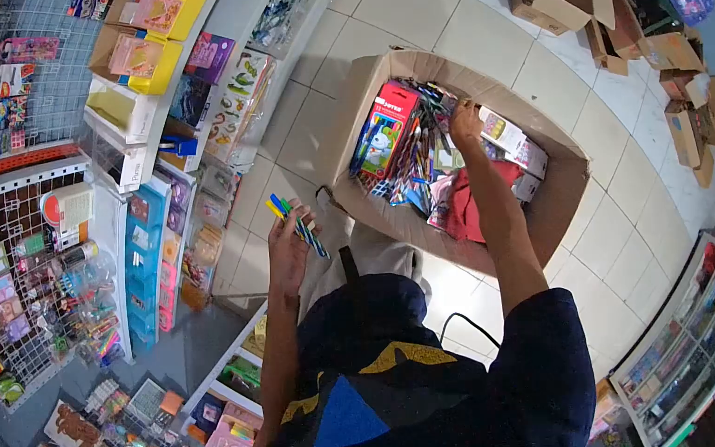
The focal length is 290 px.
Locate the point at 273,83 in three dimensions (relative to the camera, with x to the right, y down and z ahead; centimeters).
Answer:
(-34.4, -58.0, 105.4)

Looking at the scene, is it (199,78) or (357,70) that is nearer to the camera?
(357,70)

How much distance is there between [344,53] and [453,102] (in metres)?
0.726

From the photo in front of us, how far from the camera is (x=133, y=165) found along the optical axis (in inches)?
24.21

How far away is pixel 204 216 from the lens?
1291mm

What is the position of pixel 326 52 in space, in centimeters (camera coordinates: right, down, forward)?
(-13.3, -77.2, 112.8)

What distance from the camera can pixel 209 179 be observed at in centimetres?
120.6

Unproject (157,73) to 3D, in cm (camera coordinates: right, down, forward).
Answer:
(-48.8, -36.7, 50.4)

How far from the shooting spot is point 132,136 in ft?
1.879

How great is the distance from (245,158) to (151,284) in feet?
2.291

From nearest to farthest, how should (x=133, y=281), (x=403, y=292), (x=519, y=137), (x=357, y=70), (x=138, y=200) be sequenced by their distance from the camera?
(x=403, y=292), (x=357, y=70), (x=519, y=137), (x=138, y=200), (x=133, y=281)

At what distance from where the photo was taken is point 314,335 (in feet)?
1.501

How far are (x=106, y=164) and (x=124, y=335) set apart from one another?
721 mm

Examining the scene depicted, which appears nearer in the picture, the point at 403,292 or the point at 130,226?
the point at 403,292

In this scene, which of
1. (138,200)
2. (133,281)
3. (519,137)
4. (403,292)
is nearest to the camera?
(403,292)

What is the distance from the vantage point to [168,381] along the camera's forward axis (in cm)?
98.2

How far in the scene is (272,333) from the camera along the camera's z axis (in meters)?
0.422

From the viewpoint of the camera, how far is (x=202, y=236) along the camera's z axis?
4.367 feet

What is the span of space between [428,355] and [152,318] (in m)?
1.244

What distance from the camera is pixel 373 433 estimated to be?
7.83 inches

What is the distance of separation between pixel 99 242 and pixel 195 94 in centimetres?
63.1

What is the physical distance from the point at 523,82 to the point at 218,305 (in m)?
2.064
